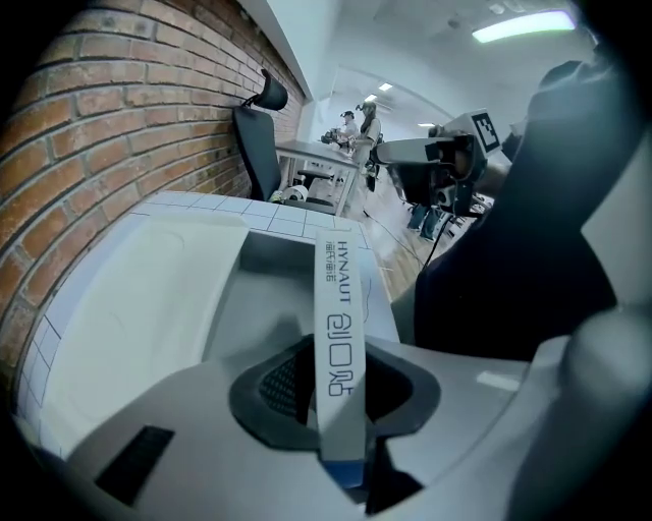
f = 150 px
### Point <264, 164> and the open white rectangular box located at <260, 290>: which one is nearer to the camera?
the open white rectangular box located at <260, 290>

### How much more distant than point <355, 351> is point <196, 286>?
0.03 metres

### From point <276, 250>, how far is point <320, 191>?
2.57 metres

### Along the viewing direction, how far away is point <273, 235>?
0.18 metres

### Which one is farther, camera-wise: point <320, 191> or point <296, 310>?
point <320, 191>

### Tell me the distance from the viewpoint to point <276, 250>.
0.19 metres

